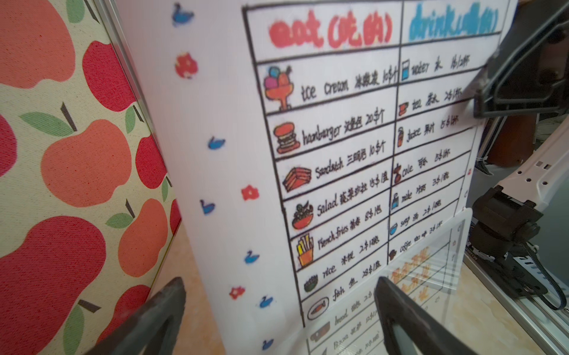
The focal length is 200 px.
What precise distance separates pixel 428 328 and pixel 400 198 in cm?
8.4

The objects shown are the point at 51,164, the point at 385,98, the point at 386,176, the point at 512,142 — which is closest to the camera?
the point at 385,98

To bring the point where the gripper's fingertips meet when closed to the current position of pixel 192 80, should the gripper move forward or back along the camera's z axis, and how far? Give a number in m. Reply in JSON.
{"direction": "back", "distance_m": 0.036}

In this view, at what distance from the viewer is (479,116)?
0.408ft

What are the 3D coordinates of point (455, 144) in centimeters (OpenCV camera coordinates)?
(12.3, -1.9, 14.0)

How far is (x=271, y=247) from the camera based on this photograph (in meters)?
0.10

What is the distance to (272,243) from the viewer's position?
0.10 meters

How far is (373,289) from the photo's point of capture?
0.15 metres

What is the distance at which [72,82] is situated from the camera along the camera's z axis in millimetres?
353

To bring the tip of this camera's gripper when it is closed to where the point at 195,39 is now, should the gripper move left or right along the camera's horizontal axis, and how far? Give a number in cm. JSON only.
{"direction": "left", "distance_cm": 2.4}

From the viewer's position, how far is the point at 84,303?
12.55 inches

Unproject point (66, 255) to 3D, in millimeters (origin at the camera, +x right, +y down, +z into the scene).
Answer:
(-327, 117, 303)

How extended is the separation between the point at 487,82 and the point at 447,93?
31mm

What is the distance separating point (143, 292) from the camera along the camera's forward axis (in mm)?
444

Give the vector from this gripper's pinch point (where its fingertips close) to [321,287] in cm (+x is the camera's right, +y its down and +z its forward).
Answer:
(2.5, 1.6, 2.9)

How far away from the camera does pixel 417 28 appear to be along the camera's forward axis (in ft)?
0.29

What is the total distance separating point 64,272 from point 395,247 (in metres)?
0.44

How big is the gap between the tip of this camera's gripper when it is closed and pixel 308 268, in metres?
0.03

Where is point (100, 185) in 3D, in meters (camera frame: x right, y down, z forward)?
(-0.342, 0.020, 0.376)

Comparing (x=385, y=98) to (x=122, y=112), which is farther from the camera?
(x=122, y=112)

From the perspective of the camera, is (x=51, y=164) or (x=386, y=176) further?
(x=51, y=164)

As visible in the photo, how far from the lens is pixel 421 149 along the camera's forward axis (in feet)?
0.41

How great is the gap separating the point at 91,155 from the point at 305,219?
17.81 inches

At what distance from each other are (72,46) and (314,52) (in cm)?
51.5

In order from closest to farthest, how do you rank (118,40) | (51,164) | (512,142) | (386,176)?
(386,176)
(51,164)
(118,40)
(512,142)

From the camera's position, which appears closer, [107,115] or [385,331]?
[385,331]
